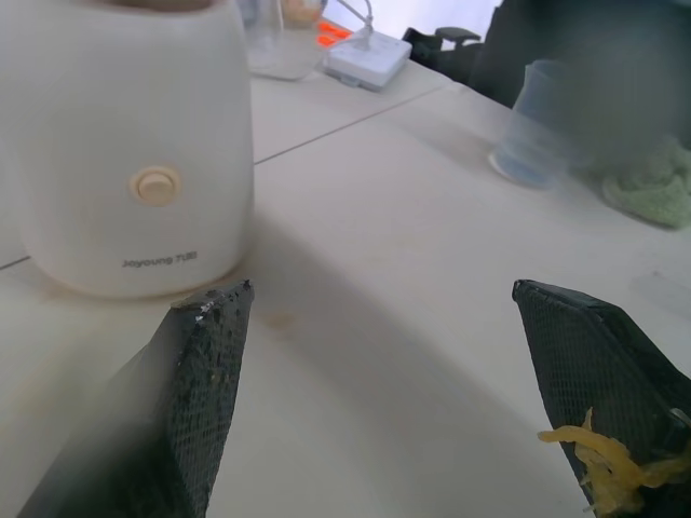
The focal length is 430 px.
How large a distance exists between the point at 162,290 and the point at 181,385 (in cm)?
20.2

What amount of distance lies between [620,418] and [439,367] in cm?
20.1

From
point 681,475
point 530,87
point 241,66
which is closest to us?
point 681,475

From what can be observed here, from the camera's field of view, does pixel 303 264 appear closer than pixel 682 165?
Yes

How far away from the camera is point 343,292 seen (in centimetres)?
29.0

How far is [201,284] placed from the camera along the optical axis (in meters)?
0.258

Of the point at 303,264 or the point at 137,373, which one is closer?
the point at 137,373

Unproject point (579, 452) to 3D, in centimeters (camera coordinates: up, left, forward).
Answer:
(-3.3, -4.0, 7.2)

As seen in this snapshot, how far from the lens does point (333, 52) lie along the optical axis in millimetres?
565

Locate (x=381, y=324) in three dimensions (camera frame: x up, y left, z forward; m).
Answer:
(-0.042, -0.024, 0.277)

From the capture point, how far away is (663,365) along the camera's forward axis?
6.2 cm

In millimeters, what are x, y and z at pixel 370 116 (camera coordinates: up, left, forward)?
(173, -32, 511)

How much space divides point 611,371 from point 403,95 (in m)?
0.573

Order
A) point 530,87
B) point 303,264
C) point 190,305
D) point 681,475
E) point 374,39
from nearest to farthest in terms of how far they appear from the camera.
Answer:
point 681,475, point 190,305, point 303,264, point 530,87, point 374,39

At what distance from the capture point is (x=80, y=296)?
243mm

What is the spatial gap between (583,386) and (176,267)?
21.6 centimetres

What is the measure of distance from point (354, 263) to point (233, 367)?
0.749 ft

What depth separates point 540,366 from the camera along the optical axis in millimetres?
89

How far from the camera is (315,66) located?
0.575 meters

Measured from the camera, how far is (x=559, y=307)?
0.267 ft

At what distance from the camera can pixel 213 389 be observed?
73 millimetres

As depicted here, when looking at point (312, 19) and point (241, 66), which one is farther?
point (312, 19)
